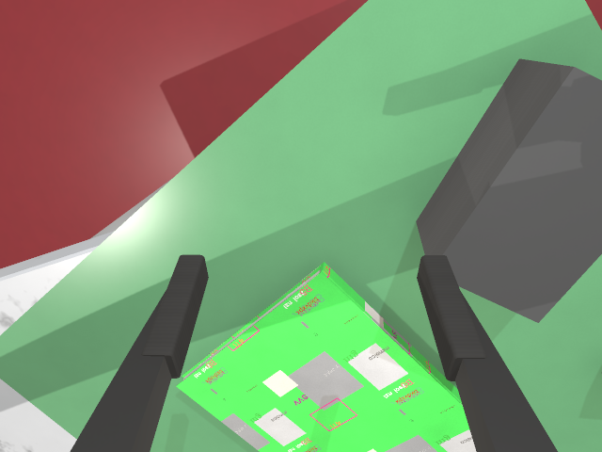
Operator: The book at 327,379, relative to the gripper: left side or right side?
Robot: right
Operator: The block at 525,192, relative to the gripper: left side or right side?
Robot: right
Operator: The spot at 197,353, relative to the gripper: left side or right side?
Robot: left
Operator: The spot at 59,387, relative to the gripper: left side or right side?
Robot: left
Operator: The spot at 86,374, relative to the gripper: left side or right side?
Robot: left
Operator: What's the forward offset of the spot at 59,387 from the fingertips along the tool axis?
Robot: 0.074 meters
